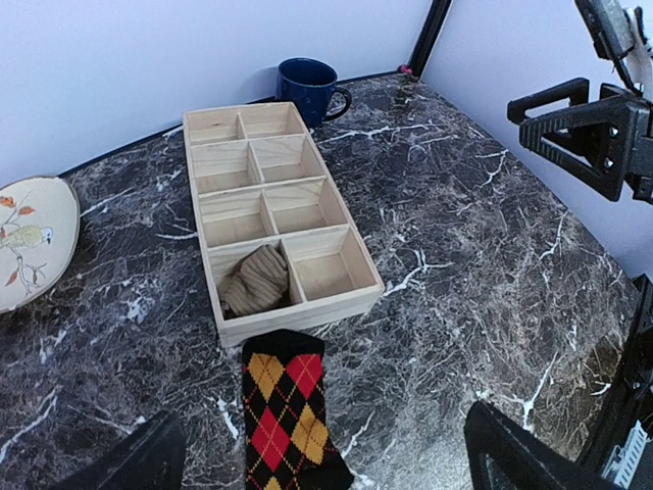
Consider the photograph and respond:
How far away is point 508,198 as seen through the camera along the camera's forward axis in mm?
535

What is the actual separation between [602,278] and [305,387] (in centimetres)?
55.1

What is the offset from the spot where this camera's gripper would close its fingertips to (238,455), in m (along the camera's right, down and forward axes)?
(-0.073, 0.131, 0.174)

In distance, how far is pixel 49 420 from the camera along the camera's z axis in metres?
0.238

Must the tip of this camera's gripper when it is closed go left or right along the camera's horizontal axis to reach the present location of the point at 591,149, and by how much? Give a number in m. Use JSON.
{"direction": "right", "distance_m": 0.202}

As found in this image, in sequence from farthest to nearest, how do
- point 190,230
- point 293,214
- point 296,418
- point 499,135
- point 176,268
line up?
point 499,135
point 293,214
point 190,230
point 176,268
point 296,418

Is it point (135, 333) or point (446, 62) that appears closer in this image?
point (135, 333)

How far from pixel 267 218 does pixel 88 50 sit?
316mm

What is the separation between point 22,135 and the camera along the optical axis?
33.0 cm

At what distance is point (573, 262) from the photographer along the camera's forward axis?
19.01 inches

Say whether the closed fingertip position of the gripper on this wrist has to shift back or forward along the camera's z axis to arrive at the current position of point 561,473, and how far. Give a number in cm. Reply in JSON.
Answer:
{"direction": "back", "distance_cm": 4.3}

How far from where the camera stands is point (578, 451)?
30.1 centimetres

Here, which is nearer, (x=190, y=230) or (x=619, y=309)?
(x=190, y=230)

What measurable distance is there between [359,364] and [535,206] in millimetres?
445

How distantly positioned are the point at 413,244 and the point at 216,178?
0.268m

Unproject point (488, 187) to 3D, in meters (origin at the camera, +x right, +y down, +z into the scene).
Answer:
(0.289, -0.100, 0.540)

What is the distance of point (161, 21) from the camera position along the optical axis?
1.172ft

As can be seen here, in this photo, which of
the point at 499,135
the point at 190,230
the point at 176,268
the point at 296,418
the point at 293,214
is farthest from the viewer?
the point at 499,135

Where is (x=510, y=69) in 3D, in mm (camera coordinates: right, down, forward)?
(416, -380, 610)

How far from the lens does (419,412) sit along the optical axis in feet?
1.036

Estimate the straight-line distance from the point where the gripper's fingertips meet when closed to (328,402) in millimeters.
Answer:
236

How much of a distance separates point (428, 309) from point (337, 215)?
150 millimetres

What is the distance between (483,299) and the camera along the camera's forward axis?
0.408 metres

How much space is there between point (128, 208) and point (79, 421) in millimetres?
254

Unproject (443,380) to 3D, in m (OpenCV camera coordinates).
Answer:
(0.134, 0.143, 0.340)

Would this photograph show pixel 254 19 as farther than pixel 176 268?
Yes

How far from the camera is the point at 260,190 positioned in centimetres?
38.3
